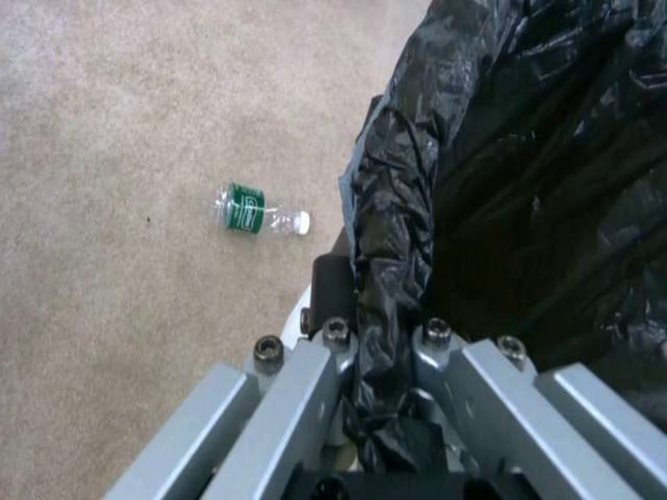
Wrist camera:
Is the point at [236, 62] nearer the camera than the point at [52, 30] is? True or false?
False
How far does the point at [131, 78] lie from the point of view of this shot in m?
0.644
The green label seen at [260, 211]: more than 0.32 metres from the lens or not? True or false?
True
